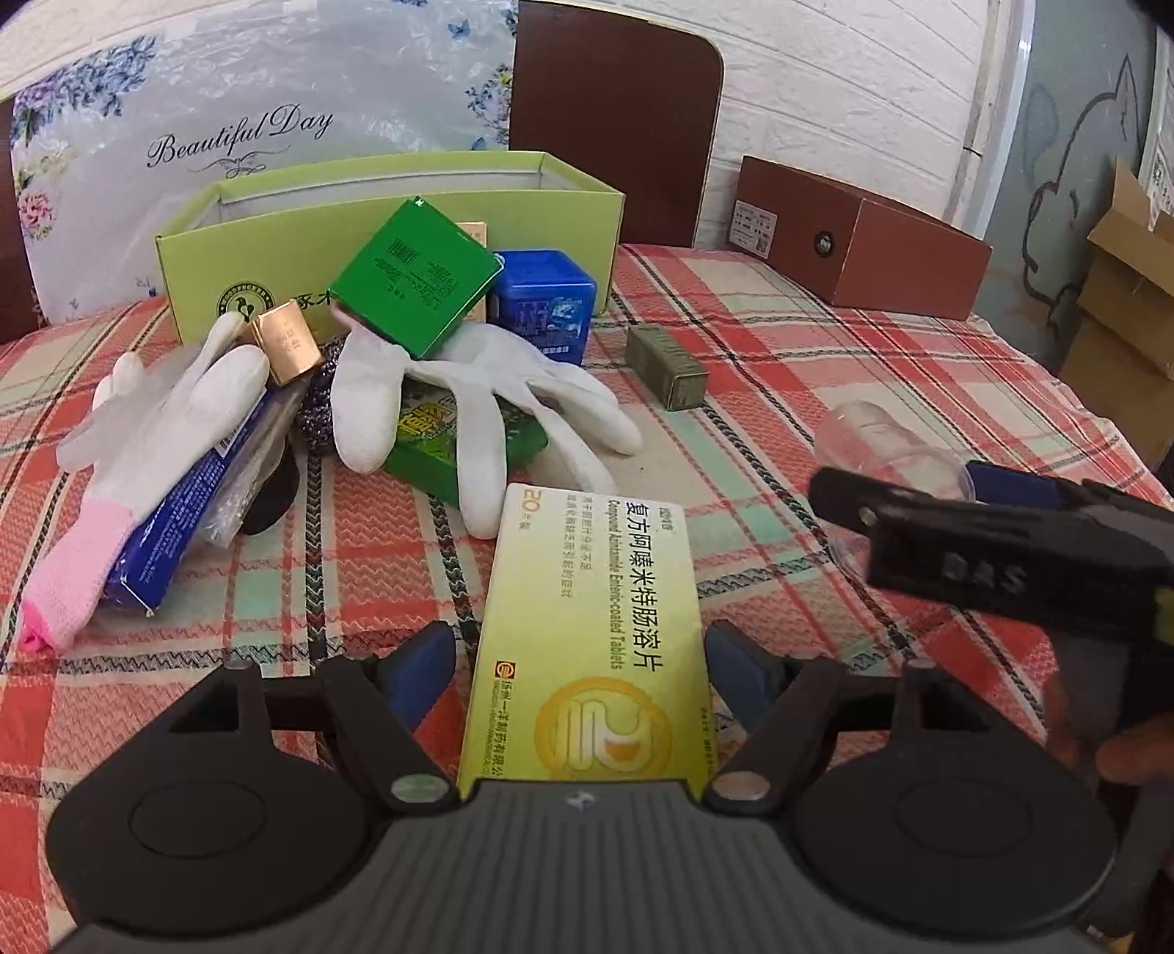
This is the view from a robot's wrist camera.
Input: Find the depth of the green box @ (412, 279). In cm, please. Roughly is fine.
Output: 24 cm.
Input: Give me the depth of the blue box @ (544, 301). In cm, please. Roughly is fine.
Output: 27 cm.
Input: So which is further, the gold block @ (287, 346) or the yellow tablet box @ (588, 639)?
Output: The gold block.
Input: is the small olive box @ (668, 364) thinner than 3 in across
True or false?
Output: True.
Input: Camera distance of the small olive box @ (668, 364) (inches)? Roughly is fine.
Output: 11 in.
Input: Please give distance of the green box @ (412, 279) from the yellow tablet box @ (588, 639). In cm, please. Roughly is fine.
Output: 19 cm.
